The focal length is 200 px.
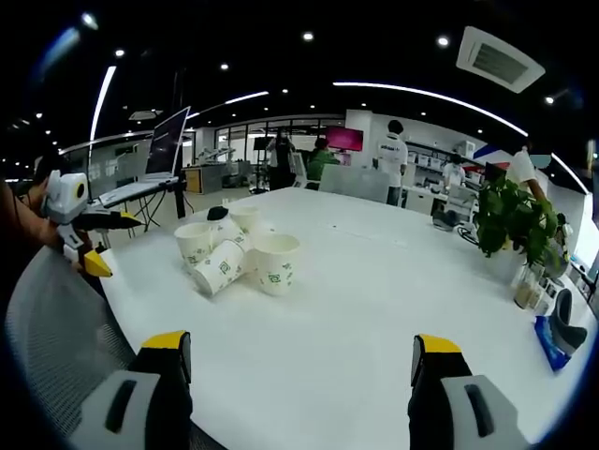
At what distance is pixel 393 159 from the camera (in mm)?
2014

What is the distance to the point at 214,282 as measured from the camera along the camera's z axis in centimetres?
27.1

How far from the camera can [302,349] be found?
21.5cm

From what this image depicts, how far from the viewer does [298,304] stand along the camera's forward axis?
0.959ft

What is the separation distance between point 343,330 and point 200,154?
5.67 meters

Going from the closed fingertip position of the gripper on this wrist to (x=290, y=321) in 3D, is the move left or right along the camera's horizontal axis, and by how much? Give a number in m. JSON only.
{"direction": "left", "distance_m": 0.025}

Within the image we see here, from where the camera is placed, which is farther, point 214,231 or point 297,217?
point 297,217

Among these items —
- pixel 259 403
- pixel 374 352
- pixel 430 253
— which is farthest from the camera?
pixel 430 253

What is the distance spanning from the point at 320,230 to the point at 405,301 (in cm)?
34.6

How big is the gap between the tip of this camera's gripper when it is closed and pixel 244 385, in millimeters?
125

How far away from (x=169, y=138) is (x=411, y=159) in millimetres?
4846

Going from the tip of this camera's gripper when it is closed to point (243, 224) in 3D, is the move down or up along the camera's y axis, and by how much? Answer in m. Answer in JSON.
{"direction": "up", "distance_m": 0.088}

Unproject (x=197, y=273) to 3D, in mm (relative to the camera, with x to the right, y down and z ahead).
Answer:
(-162, 54, 278)

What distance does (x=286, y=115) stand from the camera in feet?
15.69

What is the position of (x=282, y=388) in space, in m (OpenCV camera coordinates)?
(-0.019, 0.155, 0.162)

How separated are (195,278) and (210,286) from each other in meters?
0.05

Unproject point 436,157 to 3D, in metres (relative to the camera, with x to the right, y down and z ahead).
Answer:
(3.378, -2.034, 3.716)

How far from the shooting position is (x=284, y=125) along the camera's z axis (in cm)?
488.1

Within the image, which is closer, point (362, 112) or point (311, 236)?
point (311, 236)

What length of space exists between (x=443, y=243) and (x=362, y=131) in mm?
2664

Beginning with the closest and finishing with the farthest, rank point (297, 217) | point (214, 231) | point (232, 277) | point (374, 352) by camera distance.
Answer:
point (374, 352), point (232, 277), point (214, 231), point (297, 217)

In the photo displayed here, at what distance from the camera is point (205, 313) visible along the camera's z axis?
0.824 ft

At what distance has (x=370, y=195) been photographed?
1.11 meters

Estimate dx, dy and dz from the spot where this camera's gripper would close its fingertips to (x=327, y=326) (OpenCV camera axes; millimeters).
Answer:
(26, 65, 124)

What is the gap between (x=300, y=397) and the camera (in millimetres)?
154

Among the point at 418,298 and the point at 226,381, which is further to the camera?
the point at 418,298

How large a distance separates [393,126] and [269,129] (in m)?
4.12
